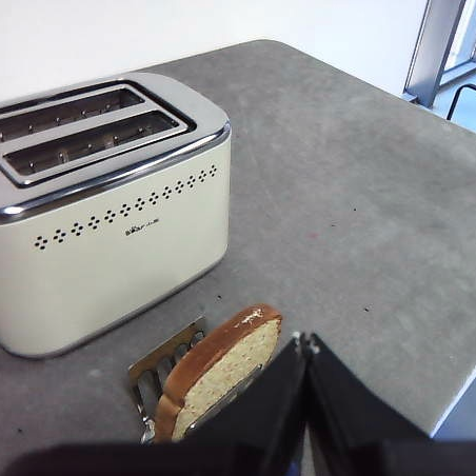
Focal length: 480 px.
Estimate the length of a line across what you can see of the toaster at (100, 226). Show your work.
True size: about 22.9 cm
Edges: (71, 86), (120, 321)
Apparent size = sqrt((120 - 71)^2 + (321 - 86)^2) = 240 px
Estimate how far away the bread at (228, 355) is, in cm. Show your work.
True size: about 11.1 cm
Edges: (154, 421), (278, 312)
Apparent size = sqrt((278 - 154)^2 + (421 - 312)^2) = 165 px
Distance = focal length * true size / apparent size = 480 * 11.1 / 165 = 32.3 cm
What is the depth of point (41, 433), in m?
0.397
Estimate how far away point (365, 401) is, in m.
0.092
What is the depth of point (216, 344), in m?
0.318
